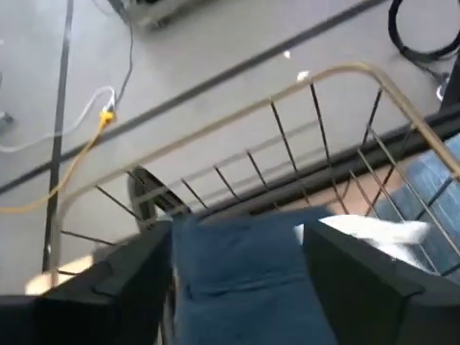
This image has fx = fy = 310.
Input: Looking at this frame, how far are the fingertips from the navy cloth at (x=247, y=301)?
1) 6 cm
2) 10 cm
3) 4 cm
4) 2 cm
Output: 2) 10 cm
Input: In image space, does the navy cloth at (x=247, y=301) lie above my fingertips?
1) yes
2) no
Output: 2) no
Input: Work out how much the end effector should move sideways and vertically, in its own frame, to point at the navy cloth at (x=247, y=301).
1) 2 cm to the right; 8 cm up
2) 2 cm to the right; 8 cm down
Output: 2) 2 cm to the right; 8 cm down
